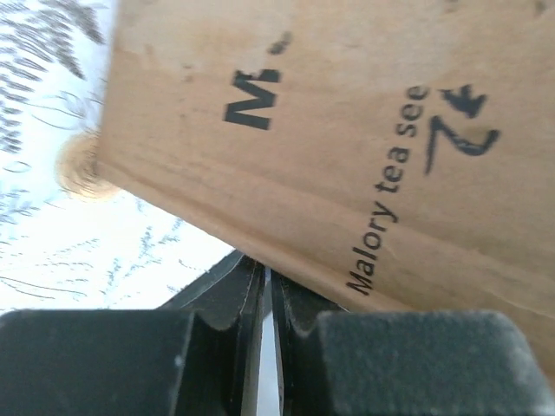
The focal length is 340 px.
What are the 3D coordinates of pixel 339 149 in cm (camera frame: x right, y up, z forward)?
(1.9, 1.7, 9.2)

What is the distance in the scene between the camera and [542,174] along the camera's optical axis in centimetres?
6.6

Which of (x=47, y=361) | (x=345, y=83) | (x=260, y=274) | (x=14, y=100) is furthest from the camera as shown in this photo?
(x=14, y=100)

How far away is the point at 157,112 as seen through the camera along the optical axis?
14.2 centimetres

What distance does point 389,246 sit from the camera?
82mm

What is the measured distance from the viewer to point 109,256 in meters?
0.198

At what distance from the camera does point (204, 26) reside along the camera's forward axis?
12.6 centimetres

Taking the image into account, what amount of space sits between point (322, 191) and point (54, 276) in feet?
0.509

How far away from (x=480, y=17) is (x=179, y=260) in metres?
0.219

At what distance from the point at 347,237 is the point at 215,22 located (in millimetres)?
91

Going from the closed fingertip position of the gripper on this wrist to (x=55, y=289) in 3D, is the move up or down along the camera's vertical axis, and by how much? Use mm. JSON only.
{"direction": "down", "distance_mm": 24}

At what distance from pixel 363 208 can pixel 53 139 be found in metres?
0.145

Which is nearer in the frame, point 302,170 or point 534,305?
point 534,305

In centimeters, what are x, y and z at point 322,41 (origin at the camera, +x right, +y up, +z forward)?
(1.5, 4.8, 9.5)

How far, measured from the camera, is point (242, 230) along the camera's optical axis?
0.113 m

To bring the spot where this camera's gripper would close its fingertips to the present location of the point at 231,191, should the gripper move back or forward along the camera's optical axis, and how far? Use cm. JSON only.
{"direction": "back", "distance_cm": 3.5}

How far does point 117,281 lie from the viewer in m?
0.208

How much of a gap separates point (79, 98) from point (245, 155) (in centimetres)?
10.1

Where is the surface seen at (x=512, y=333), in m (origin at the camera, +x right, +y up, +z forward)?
(0.023, -0.012, 0.033)

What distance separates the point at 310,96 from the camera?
9.7 centimetres

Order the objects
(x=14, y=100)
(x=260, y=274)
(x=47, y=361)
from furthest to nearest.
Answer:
(x=14, y=100)
(x=260, y=274)
(x=47, y=361)

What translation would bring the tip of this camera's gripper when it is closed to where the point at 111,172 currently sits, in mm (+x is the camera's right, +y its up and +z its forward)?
(-77, 37, 16)

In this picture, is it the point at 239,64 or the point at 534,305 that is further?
the point at 239,64

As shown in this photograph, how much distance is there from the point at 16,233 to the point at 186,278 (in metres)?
0.123

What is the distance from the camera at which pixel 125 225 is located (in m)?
0.200

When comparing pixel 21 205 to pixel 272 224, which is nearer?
pixel 272 224

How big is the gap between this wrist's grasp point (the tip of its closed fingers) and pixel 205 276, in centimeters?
14.1
